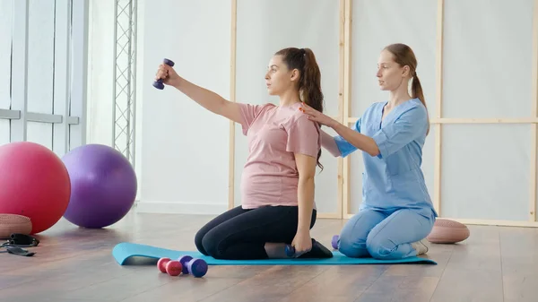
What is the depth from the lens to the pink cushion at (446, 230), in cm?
417.2
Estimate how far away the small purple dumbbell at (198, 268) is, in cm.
272.1
